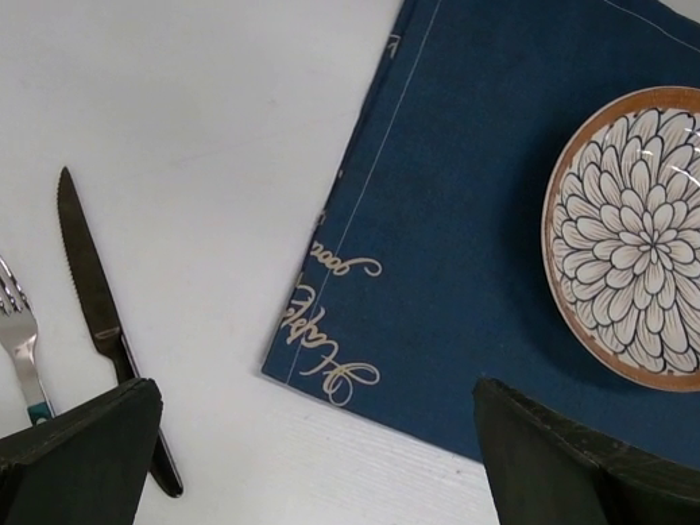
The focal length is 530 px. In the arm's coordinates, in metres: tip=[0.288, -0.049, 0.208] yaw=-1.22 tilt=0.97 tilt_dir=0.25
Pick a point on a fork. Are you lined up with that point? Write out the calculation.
Fork: at (10, 325)
Where the gripper would land if lowered straight down: (282, 378)
Offset right in the image ≈ -0.165 m
Offset up in the image ≈ 0.032 m
Image right, in the arm's axes = (cos(yaw), sin(yaw)) = (cos(-1.22), sin(-1.22)) = (0.344, -0.939)
Image up, in the arm's axes = (-sin(yaw), cos(yaw)) = (0.939, 0.344)
Move = offset right × image right + offset up × image up = -0.165 × (0.344, -0.939) + 0.032 × (0.939, 0.344) = (-0.027, 0.166) m
Target = tip + move = (0.288, -0.049) + (-0.027, 0.166) = (0.261, 0.117) m
Length of the move = √((-0.027)² + 0.166²) = 0.168 m
Lined up (within 0.02 m)? 0.168 ≥ 0.02, so no
